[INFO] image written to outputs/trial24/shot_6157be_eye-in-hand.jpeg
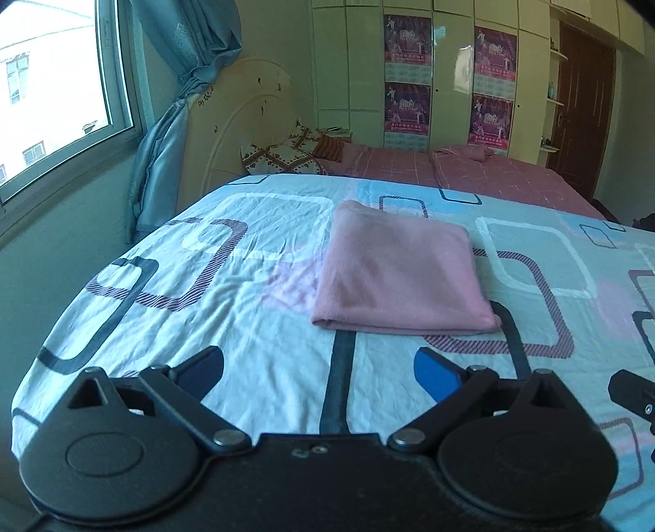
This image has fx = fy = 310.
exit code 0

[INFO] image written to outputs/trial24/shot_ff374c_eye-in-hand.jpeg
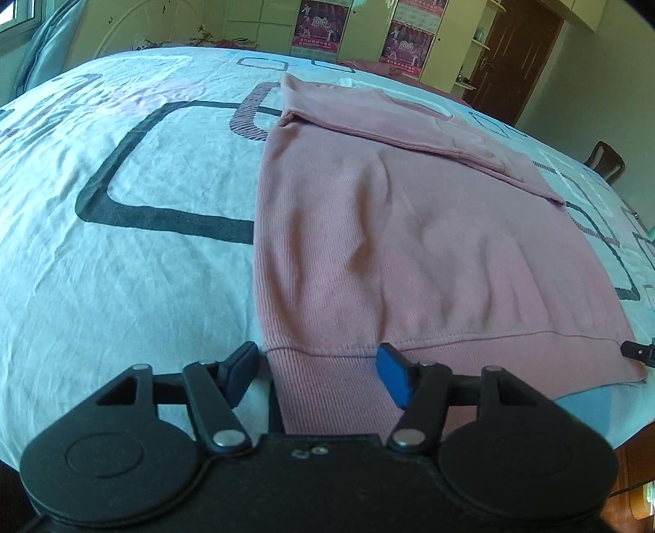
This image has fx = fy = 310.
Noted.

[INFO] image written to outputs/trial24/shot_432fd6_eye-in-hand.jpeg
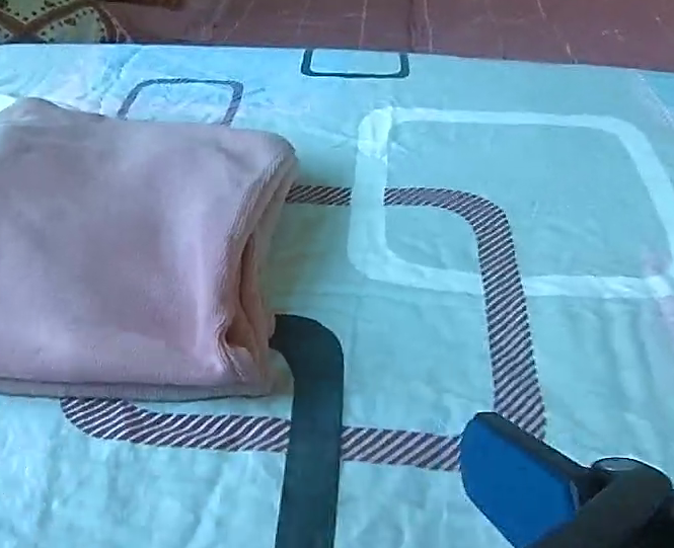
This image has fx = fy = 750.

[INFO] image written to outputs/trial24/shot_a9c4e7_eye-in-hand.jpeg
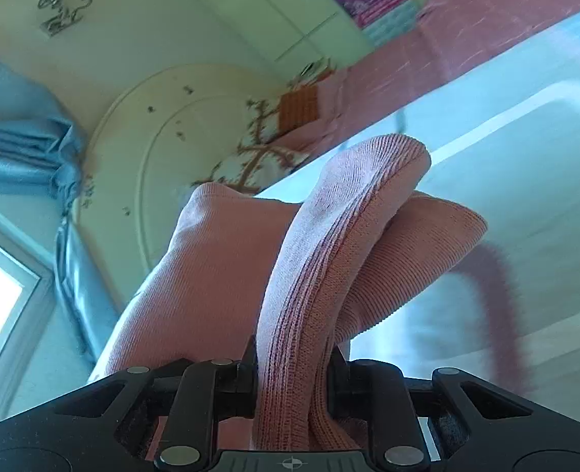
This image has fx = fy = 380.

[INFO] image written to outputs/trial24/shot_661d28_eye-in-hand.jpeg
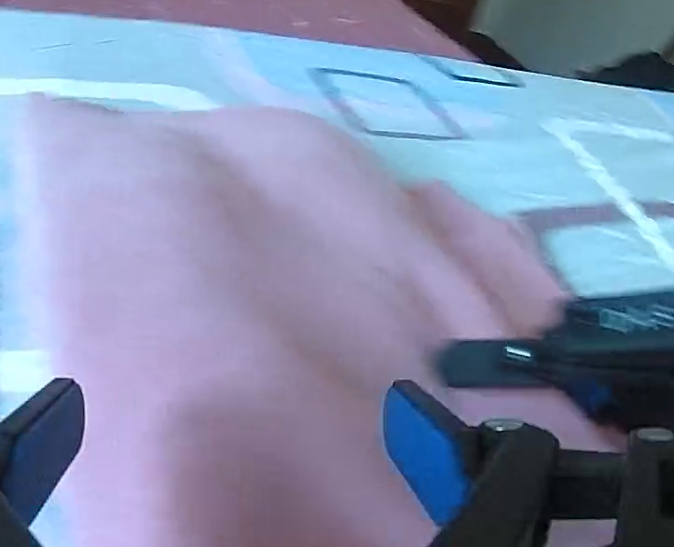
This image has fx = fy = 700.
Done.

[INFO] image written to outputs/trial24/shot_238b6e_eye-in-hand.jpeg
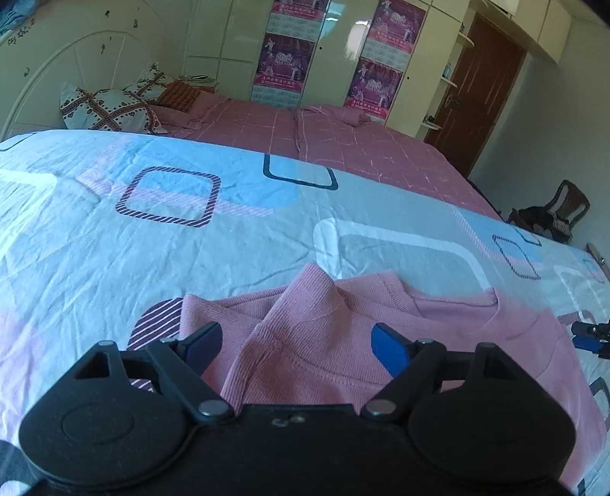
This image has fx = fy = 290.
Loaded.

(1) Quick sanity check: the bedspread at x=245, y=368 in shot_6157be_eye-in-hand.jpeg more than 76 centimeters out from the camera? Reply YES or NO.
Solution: NO.
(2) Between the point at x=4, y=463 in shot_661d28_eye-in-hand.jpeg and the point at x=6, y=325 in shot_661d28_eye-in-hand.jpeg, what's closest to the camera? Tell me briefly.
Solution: The point at x=4, y=463 in shot_661d28_eye-in-hand.jpeg is nearer the lens.
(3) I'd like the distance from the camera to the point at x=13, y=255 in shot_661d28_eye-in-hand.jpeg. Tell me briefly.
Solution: It's roughly 28.1 centimeters from the lens.
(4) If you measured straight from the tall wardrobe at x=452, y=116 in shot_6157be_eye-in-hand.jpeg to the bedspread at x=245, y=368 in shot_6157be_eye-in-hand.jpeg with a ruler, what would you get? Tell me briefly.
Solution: I'd say 264.6 centimeters.
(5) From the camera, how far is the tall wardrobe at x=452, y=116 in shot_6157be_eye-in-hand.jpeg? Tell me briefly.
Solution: About 216.2 centimeters from the camera.
